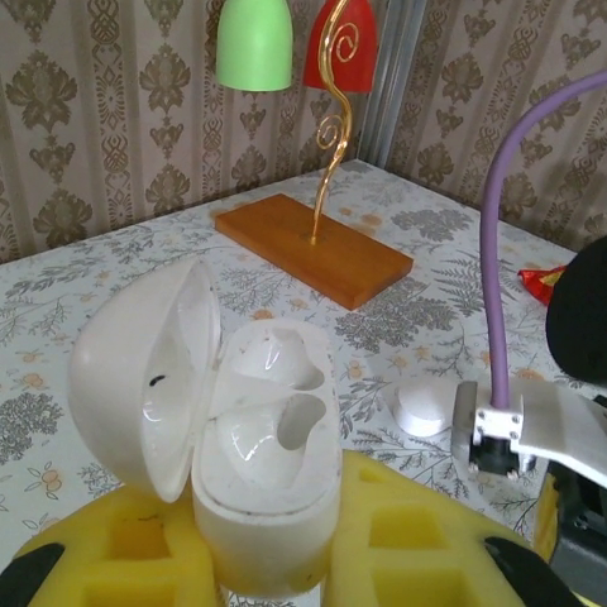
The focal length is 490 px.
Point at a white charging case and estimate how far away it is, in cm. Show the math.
Pixel: (172, 405)
Edges: (113, 298), (336, 522)
Span in the image = √((336 - 113)² + (522 - 298)²) = 316 px
Real span ≈ 4.3 cm
Depth = focal length · real span / span in the image = 490 · 4.3 / 316 = 6.7 cm
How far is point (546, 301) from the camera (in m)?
0.546
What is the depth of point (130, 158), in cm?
57.7
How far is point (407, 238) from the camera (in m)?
0.648
